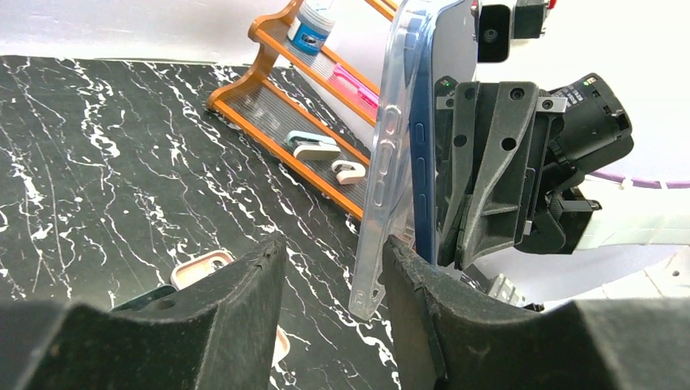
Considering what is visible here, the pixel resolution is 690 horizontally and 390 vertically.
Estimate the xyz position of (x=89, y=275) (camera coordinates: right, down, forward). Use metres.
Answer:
(-0.251, 0.078, 0.350)

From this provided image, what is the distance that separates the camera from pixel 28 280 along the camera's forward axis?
1.050 feet

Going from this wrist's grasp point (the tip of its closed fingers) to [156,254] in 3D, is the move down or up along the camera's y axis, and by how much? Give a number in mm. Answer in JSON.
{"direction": "down", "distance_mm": 47}

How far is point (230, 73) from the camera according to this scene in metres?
0.73

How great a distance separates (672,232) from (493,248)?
243 millimetres

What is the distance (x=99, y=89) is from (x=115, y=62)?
0.09m

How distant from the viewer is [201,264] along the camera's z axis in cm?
42.1

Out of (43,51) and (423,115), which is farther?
(43,51)

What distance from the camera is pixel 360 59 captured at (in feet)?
2.82

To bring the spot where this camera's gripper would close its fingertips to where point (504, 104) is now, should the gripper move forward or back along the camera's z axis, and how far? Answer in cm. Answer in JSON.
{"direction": "forward", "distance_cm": 5.7}

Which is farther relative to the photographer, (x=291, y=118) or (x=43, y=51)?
(x=291, y=118)

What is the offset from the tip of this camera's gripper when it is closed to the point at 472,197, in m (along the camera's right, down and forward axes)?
(0.073, -0.018, 0.035)

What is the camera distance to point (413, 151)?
0.383 ft

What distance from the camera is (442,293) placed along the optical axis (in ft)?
0.27

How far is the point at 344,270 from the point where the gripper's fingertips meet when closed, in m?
0.41

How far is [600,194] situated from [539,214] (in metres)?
0.07

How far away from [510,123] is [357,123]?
68.8 centimetres

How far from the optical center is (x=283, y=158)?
0.61 m

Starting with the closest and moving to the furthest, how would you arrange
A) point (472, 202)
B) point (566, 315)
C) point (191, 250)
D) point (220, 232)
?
point (566, 315), point (472, 202), point (191, 250), point (220, 232)

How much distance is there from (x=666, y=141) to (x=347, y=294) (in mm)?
583

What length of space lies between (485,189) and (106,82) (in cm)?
57.8

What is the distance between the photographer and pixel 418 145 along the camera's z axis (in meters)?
0.12

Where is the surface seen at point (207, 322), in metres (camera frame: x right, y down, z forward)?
(-0.023, 0.022, 0.061)

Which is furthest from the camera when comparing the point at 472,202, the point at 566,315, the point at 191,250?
the point at 191,250

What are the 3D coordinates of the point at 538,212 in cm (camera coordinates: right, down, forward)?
(17.1, 1.2, 30.0)

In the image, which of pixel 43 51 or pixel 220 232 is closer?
pixel 220 232

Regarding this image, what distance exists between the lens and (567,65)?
62.1 centimetres
